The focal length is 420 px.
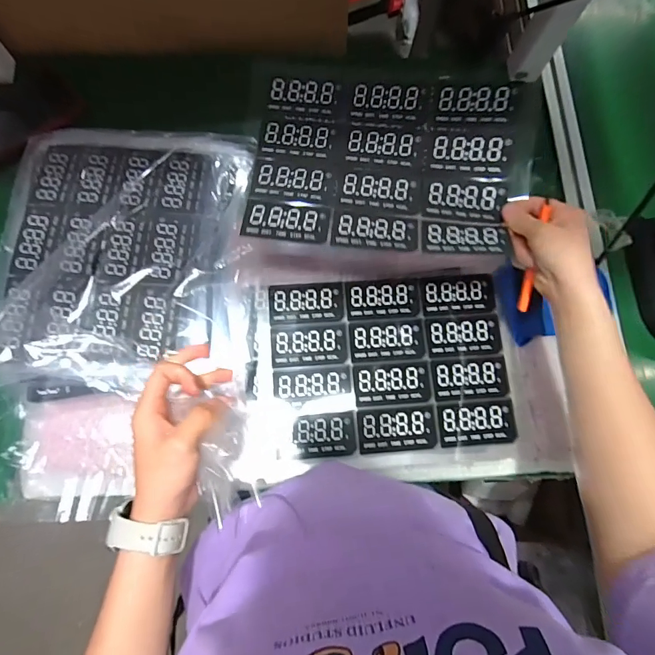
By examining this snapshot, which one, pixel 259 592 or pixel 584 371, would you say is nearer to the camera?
pixel 259 592

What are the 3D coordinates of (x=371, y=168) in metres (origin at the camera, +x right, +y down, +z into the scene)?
(0.049, -0.178, 0.465)

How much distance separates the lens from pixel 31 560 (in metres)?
1.446

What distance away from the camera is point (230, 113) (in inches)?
22.46

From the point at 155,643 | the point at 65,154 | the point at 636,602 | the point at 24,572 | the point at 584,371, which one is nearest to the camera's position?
the point at 636,602

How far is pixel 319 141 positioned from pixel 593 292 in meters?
0.320

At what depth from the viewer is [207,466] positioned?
347 millimetres

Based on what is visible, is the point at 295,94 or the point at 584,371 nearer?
the point at 584,371

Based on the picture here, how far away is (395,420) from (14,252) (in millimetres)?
490

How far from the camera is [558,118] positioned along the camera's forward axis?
609 mm

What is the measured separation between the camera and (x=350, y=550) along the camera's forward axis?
1.015ft

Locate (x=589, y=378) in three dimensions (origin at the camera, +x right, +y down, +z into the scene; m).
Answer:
(0.234, 0.045, 0.375)

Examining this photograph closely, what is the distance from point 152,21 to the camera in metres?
0.627

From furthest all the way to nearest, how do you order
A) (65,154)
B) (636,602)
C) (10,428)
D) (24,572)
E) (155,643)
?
1. (24,572)
2. (65,154)
3. (10,428)
4. (155,643)
5. (636,602)

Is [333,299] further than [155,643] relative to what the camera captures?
Yes

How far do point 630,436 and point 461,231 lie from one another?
0.787ft

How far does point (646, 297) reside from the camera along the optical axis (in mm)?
551

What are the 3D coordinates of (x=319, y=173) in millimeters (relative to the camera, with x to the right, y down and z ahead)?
(-9, -172, 462)

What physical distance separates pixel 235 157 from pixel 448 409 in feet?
1.371

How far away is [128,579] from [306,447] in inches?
8.28

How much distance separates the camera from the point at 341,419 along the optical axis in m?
0.480

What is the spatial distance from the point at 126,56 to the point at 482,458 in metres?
0.657

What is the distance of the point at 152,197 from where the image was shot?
517 millimetres
